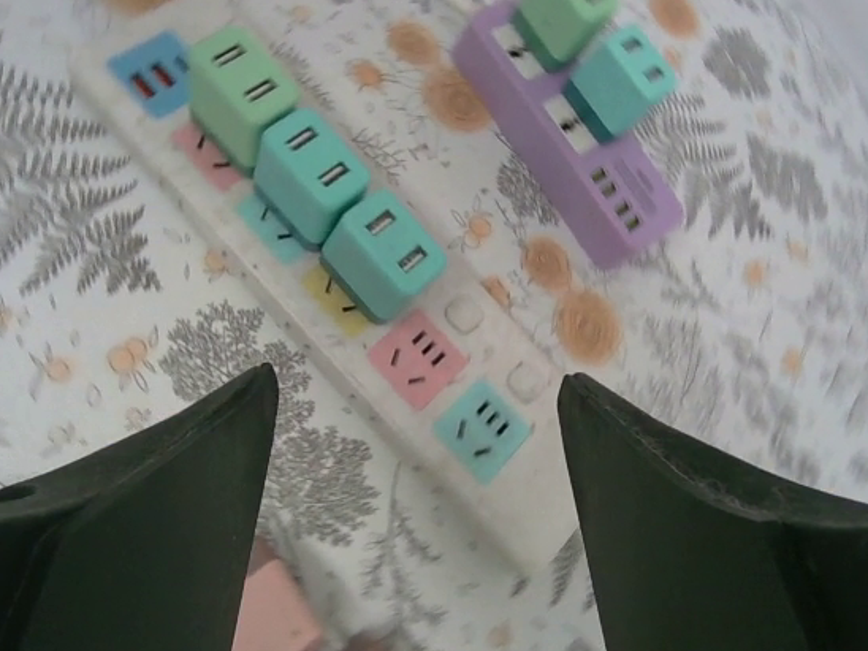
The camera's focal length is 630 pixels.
Question: Determine where the teal plug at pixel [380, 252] lies with respect to the gripper's fingertips, reporting x, y, z in centimeters with camera axes x right, y up, z backward.
Answer: (-1.4, 3.8, -8.0)

Question: Suppose the fingertips of the gripper sit at the origin. Along the camera axes, x right, y up, z backward, where is the white power strip, in centimeters?
Answer: (4.5, -7.0, -11.7)

